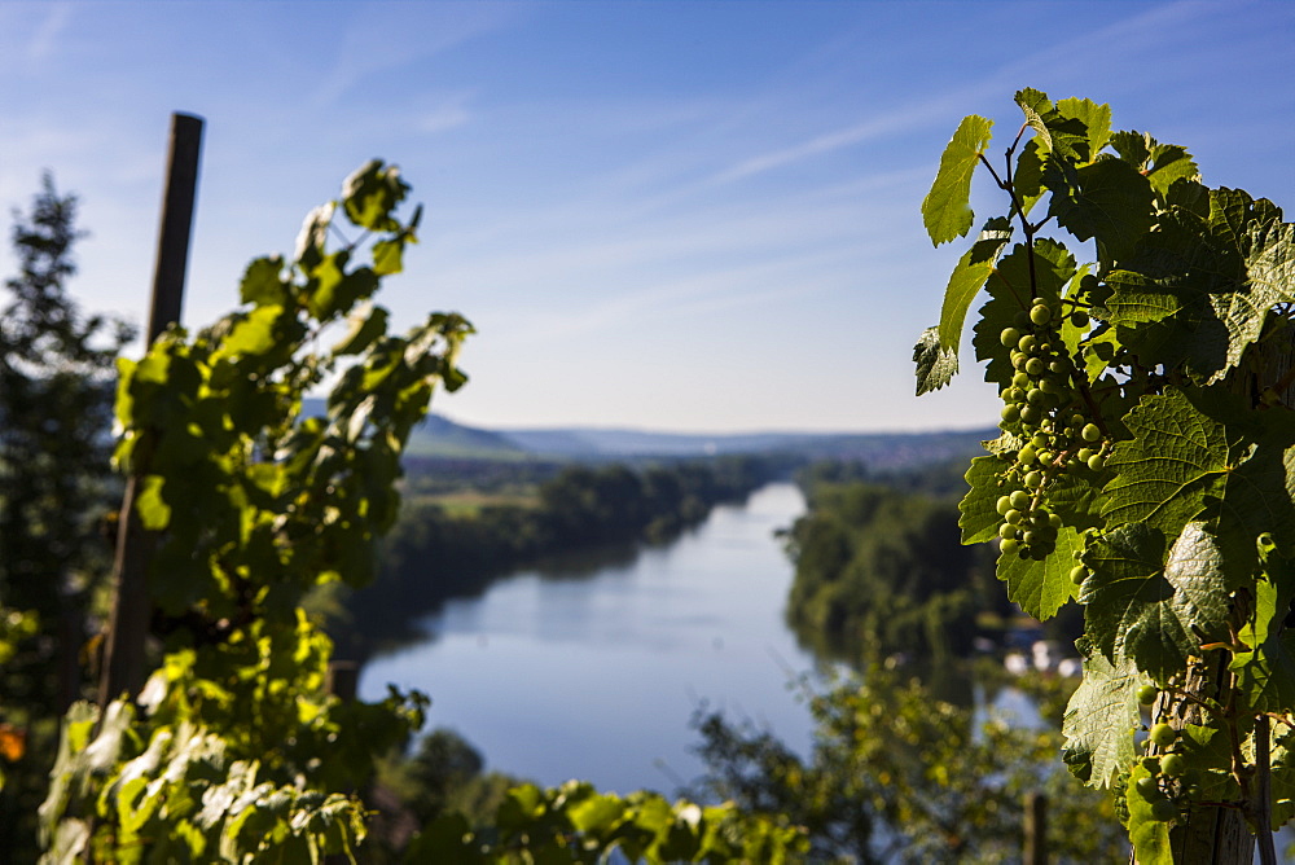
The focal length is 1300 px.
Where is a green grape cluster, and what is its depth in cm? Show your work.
Location: (1041, 430)
Edges: (1039, 557), (1047, 301)
Size in the image = √((1047 − 1039)² + (557 − 301)²) = 256 px
Actual size ≈ 15.0 cm
Distance from the camera = focal length × actual size / size in the image = 1300 × 15.0 / 256 = 76.2 cm
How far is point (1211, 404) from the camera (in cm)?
75.4
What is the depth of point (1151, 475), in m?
0.755
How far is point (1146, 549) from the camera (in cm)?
75.5
